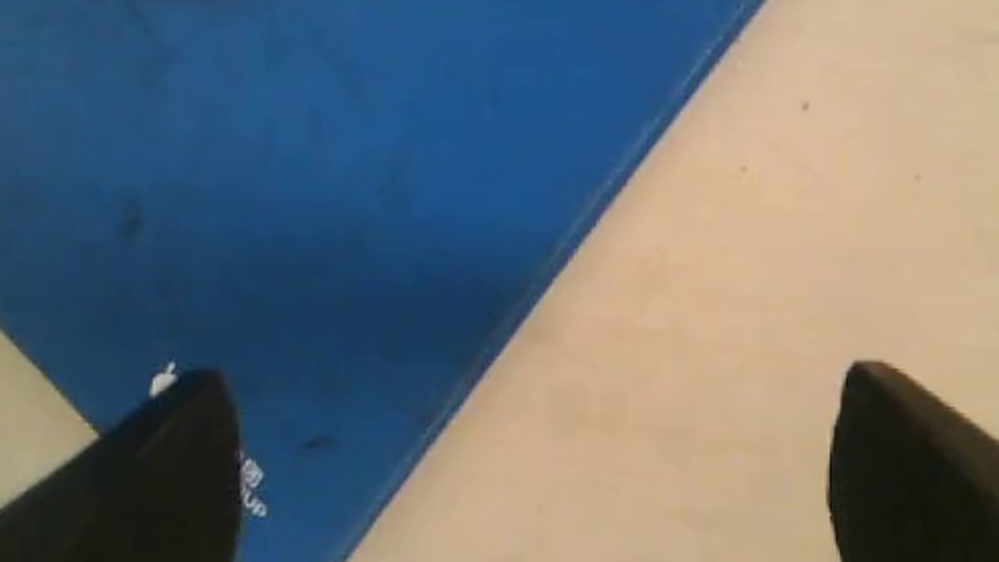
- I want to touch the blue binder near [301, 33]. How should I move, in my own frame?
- left by 4.1 centimeters, then up by 3.2 centimeters, then forward by 7.8 centimeters
